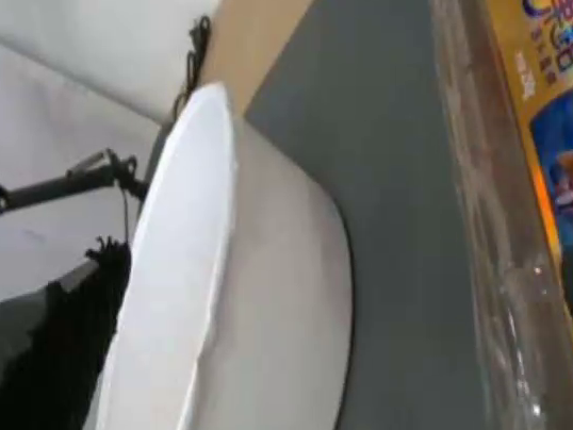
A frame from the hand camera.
**Is the spot at (410, 69) farther from the camera than the spot at (326, 368), or is it the other way around?**
The spot at (410, 69) sits farther back.

**From the camera, how far is the spot at (389, 100)? Use mm.**
That's 318 millimetres.

**From the camera, how far is the spot at (404, 17)? Use mm.**
The camera is 325 millimetres from the spot at (404, 17).

**How far would I have to move to get from the spot at (326, 368) to the spot at (238, 165) in a straight line? Use mm.**
Approximately 90 millimetres.

**What's the distance to the spot at (252, 426) from the camera position? Use mm.**
Depth: 245 millimetres.

**does the spot at (238, 165) sit further than 600 millimetres away from the lens
Answer yes or no.**
no

